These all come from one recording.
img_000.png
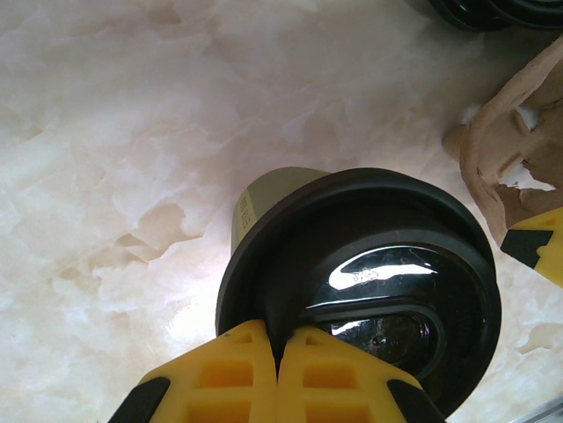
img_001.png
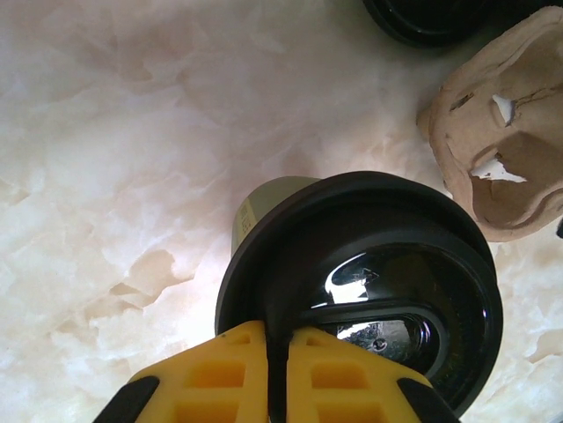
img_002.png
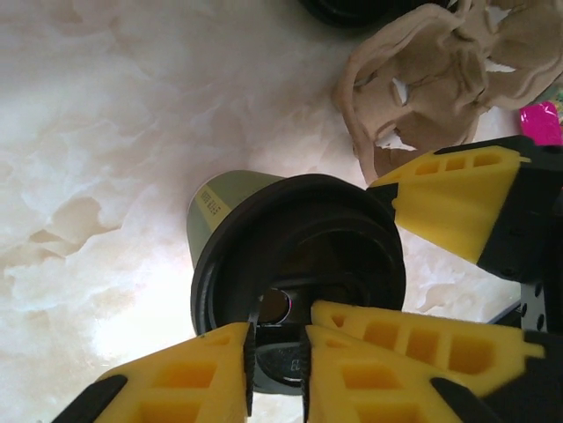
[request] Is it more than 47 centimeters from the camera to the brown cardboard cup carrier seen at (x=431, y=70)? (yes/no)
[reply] no
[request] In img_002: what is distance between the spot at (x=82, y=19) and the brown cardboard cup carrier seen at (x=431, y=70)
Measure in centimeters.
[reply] 21 centimeters
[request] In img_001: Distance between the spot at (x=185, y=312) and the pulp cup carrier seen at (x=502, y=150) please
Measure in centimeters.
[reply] 22 centimeters
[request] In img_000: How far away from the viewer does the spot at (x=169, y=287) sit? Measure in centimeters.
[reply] 20 centimeters
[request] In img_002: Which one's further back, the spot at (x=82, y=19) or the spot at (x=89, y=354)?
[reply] the spot at (x=89, y=354)
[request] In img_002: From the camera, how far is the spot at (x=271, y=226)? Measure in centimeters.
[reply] 12 centimeters
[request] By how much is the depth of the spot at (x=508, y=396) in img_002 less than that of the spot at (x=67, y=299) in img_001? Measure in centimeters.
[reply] 12 centimeters
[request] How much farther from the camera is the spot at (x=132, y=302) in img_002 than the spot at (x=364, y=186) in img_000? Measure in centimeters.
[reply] 13 centimeters
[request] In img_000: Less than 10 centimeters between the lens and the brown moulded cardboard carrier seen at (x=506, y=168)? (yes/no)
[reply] no
